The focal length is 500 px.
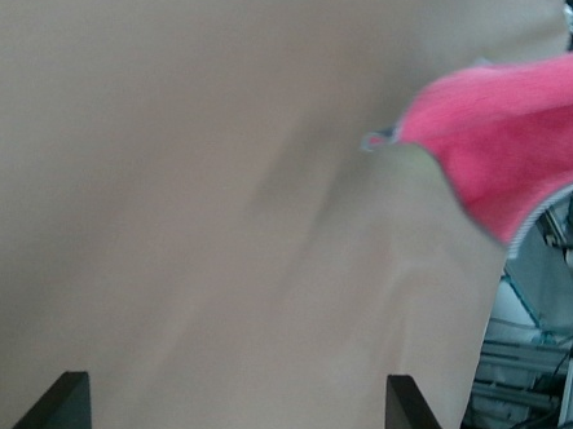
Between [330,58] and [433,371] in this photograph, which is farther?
[433,371]

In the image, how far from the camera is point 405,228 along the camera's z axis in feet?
2.532

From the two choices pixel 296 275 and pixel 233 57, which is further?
pixel 296 275

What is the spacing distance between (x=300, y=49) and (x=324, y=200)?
0.643 feet

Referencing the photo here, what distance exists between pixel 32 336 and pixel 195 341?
16.2cm

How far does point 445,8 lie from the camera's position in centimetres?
90.5

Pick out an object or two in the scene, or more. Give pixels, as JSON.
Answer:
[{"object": "towel", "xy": [552, 138]}]

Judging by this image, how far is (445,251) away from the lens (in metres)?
0.852

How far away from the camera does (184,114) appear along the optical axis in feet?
1.704

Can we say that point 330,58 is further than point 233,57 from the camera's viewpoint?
Yes

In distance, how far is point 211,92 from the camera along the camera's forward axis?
542mm

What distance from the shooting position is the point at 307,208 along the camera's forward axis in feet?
2.068

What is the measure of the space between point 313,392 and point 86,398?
1.700 feet

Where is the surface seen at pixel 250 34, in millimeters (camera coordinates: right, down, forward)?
(-43, -212, 580)

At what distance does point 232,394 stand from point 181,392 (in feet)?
0.212

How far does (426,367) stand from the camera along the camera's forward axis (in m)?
0.798

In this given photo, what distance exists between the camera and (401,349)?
756 millimetres

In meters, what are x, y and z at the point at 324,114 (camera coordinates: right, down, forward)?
(0.049, -0.132, 0.655)
